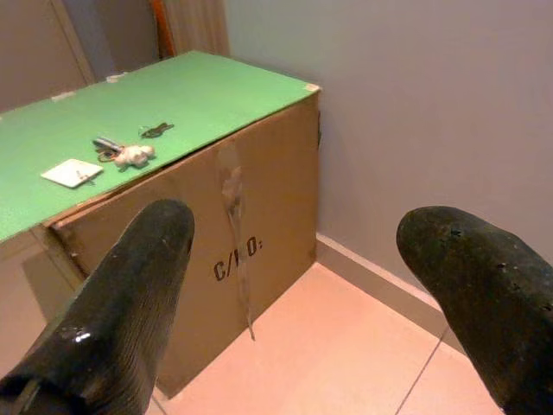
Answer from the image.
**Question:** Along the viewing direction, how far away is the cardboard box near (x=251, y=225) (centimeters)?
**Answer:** ~67 centimeters

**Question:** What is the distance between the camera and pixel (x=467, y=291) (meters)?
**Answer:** ~0.08 meters

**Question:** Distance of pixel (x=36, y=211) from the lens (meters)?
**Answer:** ~0.43 meters

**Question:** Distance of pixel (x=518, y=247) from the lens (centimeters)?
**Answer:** ~7 centimeters

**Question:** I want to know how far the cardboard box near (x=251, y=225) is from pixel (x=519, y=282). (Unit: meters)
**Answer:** ~0.61 meters

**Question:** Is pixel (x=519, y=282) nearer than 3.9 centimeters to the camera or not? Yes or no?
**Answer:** No

